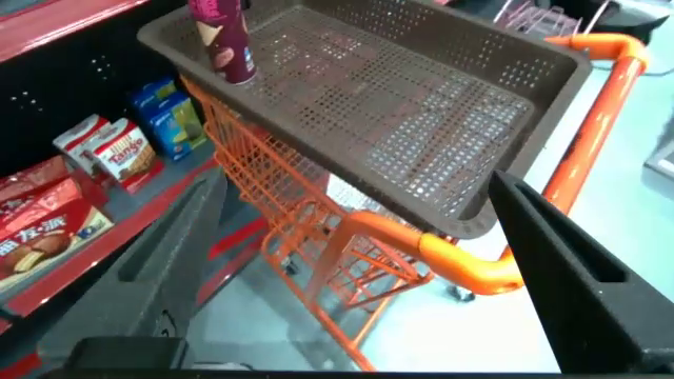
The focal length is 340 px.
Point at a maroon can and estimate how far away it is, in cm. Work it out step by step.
Pixel: (233, 52)
Edge pixels: (204, 44), (248, 34)
Size in the image = sqrt((248 - 204)^2 + (44 - 34)^2) = 45 px
Physical size ≈ 6.4 cm
Distance from the camera = focal length * physical size / size in the image = 340 * 6.4 / 45 = 48.4 cm
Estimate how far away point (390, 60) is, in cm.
57.3
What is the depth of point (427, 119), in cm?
50.1
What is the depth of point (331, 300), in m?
1.033
